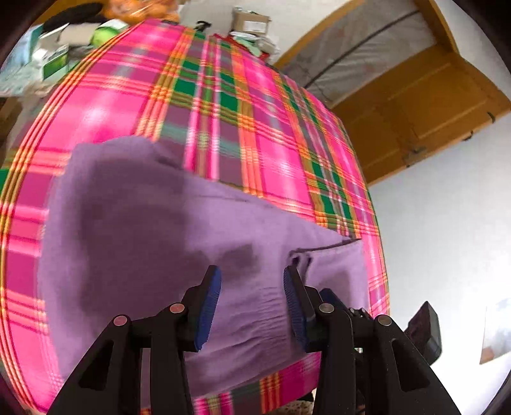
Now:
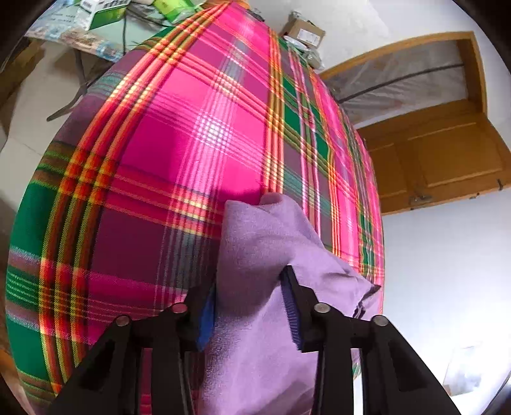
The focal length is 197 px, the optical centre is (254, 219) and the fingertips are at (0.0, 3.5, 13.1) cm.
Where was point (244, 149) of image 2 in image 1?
[118, 118]
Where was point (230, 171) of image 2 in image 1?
[101, 136]
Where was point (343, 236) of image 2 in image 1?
[269, 178]
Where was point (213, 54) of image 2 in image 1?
[107, 66]
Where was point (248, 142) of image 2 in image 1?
[124, 113]
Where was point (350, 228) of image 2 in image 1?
[287, 172]
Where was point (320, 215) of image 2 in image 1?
[218, 156]
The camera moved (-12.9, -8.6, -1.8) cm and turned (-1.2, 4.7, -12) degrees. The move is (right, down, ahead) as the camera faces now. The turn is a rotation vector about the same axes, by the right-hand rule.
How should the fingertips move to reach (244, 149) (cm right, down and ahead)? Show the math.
Match in image 1: (118, 118)
Lens distortion: too large to triangulate
Estimated depth ≈ 16.3 cm
Right of the camera ≈ -0.8 cm
Down from the camera ≈ -6.1 cm
From the fingertips = (right, down, depth) − fingertips = (-0.8, -6.1, 16.3) − (0.0, 3.5, 13.1) = (-0.8, -9.6, 3.2) cm
If I closed now, would that point be between the fingertips? no
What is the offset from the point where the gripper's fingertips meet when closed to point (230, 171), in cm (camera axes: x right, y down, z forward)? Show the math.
Match in image 1: (101, 136)
Lens distortion: too large to triangulate
Estimated depth ≈ 14.9 cm
Right of the camera = (x − centre x) × depth ÷ focal length = (230 − 254) × 14.9 ÷ 197 = -1.8 cm
Down from the camera = (y − centre y) × depth ÷ focal length = (171 − 219) × 14.9 ÷ 197 = -3.6 cm
From the fingertips = (right, down, depth) − fingertips = (-1.8, -3.6, 14.9) − (0.0, 3.5, 13.1) = (-1.8, -7.1, 1.8) cm
If I closed now, would that point be between the fingertips? no
